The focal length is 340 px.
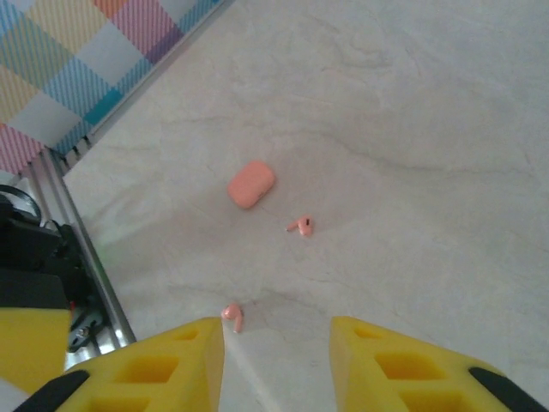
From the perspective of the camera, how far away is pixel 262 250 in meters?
0.395

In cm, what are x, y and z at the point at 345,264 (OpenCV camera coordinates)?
(7.8, 6.0, 35.2)

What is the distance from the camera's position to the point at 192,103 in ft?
1.746

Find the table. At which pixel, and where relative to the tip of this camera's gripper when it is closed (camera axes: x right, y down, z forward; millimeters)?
(412, 130), offset (157, -121, 282)

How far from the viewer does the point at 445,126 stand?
36.1cm

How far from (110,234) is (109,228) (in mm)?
11

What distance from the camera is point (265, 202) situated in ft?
1.366

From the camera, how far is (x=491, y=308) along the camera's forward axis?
0.290 m

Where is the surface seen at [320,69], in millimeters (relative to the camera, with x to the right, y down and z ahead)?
(68, -186, 456)

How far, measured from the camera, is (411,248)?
1.090 ft

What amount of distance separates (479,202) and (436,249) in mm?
62

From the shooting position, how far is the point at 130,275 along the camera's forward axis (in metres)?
0.459

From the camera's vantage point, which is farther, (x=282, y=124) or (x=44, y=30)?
(x=44, y=30)

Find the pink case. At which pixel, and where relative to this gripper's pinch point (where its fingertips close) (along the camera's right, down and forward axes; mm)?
(251,184), offset (-24, -63, 317)

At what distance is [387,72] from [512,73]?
12.9 cm

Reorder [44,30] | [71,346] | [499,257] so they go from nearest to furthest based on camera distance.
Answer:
[499,257]
[71,346]
[44,30]

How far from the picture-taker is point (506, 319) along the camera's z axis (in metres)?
0.283

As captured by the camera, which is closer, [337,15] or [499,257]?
[499,257]

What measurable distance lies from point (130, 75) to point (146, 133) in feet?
0.647
